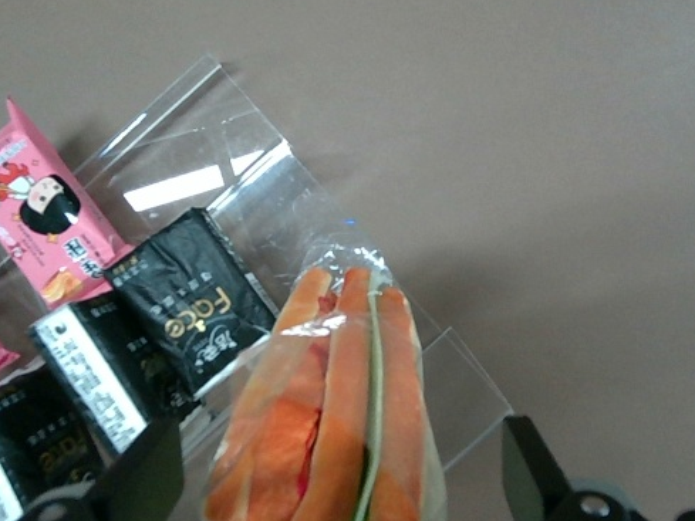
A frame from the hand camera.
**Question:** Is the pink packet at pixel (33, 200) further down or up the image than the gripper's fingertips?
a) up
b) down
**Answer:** a

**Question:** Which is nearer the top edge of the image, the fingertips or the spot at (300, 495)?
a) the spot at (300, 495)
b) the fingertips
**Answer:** b

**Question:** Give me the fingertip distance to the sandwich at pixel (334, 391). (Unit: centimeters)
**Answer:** 1.2 centimetres

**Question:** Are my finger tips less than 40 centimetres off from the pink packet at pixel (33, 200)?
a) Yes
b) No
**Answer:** a

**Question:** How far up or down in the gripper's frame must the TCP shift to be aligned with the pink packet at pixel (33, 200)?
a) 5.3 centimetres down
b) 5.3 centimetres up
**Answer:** b

